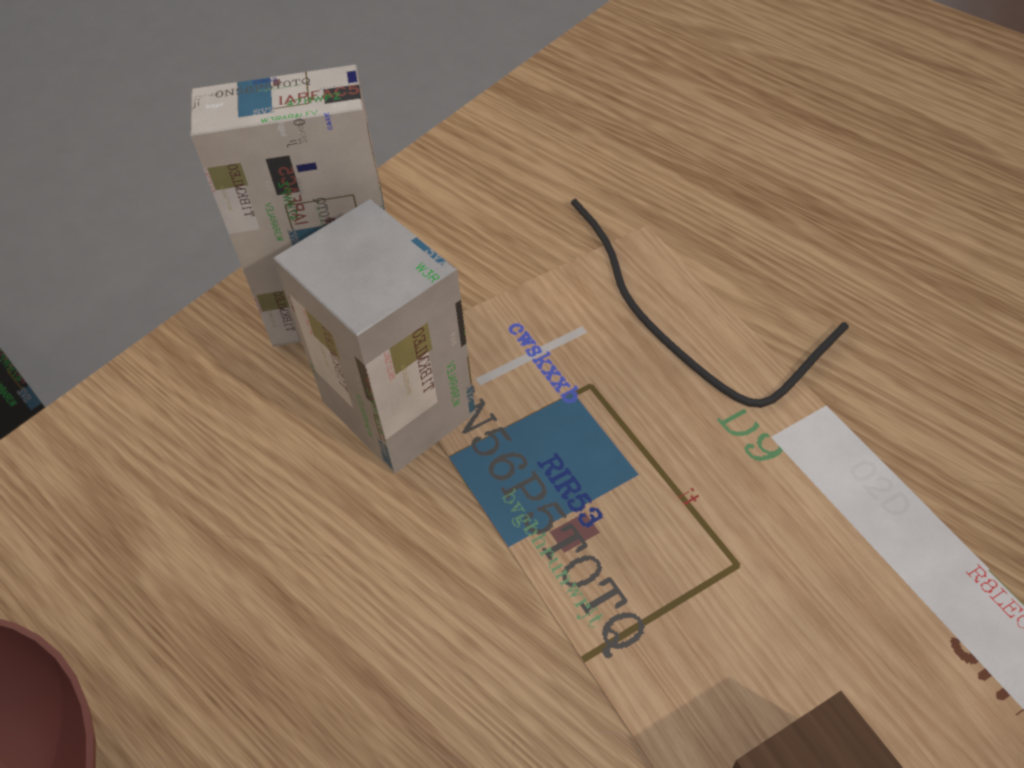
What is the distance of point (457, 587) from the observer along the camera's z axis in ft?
1.682

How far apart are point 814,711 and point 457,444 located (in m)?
0.249

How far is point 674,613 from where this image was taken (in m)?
0.496

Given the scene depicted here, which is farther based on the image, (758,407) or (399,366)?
(758,407)

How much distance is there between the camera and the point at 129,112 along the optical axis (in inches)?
91.09

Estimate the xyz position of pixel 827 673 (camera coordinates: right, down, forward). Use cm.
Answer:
(15.7, 14.4, 47.4)

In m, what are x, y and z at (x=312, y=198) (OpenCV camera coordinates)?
(-0.111, -0.103, 0.529)

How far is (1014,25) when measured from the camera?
2367mm

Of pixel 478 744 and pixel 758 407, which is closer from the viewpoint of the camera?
pixel 478 744

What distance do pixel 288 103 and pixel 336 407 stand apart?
0.177 metres

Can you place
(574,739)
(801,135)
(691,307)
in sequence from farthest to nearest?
1. (801,135)
2. (691,307)
3. (574,739)

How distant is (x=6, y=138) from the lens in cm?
227.4

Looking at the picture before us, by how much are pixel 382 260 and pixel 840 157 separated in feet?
1.300

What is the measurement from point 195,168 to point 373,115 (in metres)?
0.430

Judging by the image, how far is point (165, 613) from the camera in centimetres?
51.1

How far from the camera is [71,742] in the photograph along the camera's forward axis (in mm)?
453

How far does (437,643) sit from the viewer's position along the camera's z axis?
0.494 metres
